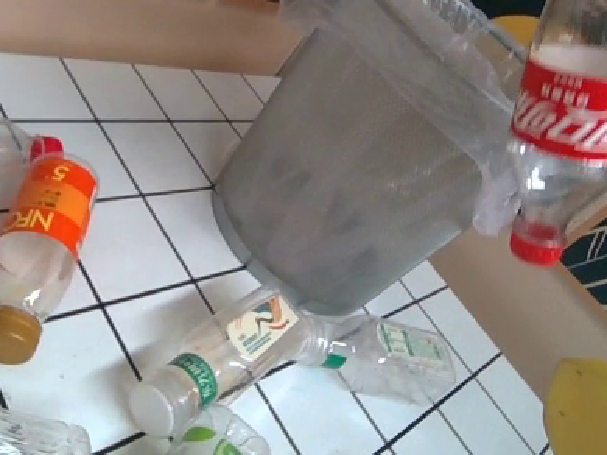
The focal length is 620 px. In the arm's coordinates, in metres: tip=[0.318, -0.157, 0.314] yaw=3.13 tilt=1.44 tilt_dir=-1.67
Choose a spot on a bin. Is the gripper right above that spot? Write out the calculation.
Bin: pixel (363, 161)
Going straight down, the gripper lands: below the picture
Offset right in the picture ≈ 0.199 m
Offset up in the picture ≈ 0.362 m
Picture right, in the arm's axes = (cos(yaw), sin(yaw)) = (cos(3.13), sin(3.13)) = (-1.000, 0.012)
Picture up, in the arm's axes = (-sin(yaw), cos(yaw)) = (-0.012, -1.000)
Move = offset right * picture right + offset up * picture up = 0.199 * (-1.000, 0.012) + 0.362 * (-0.012, -1.000) = (-0.203, -0.360) m
Target = tip + move = (0.318, -0.157) + (-0.203, -0.360) = (0.115, -0.517) m
Distance to move = sqrt((-0.203)^2 + (-0.360)^2) = 0.413 m
Lined up (within 0.02 m)? 0.413 >= 0.02, so no
